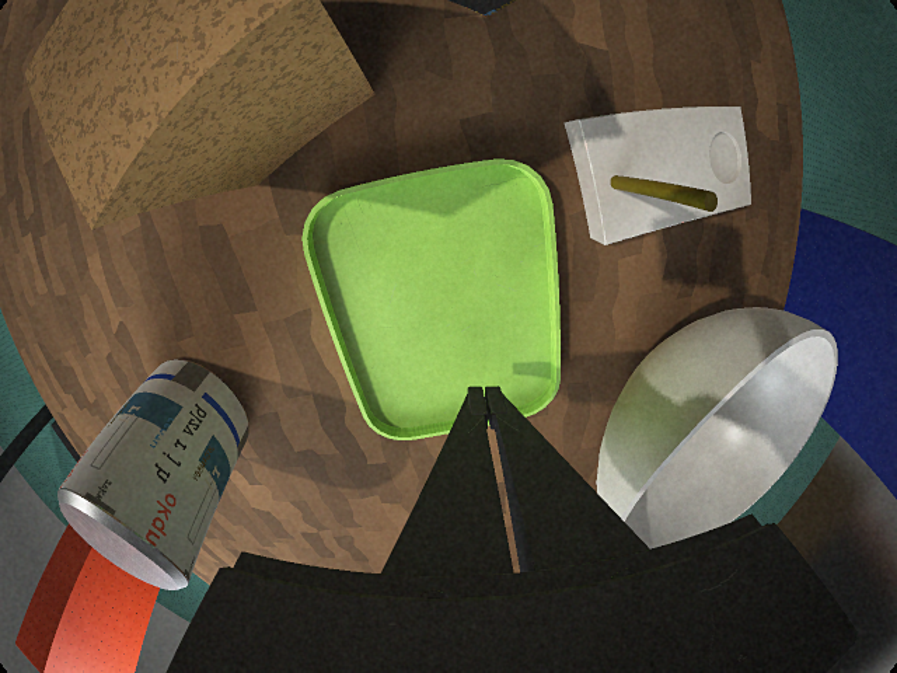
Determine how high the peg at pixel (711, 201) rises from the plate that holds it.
5.7 centimeters.

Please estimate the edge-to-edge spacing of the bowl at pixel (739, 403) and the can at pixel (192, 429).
18.5 centimeters.

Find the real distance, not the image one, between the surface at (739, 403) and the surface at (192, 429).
33.6 centimeters.

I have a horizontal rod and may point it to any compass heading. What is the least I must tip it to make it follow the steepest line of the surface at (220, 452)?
90°.

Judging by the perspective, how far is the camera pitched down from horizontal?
62°.

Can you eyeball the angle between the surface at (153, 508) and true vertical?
0°.

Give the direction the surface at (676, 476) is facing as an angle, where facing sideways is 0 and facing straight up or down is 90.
34°.

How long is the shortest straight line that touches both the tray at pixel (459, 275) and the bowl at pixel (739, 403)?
3.2 centimeters.

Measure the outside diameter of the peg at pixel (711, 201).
0.6 centimeters.

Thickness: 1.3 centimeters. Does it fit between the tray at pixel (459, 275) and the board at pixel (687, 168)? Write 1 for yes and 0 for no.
1

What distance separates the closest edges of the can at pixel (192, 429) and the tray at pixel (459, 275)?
7.2 centimeters.

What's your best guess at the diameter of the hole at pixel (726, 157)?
2.8 centimeters.

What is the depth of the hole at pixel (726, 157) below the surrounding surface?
0.3 centimeters.

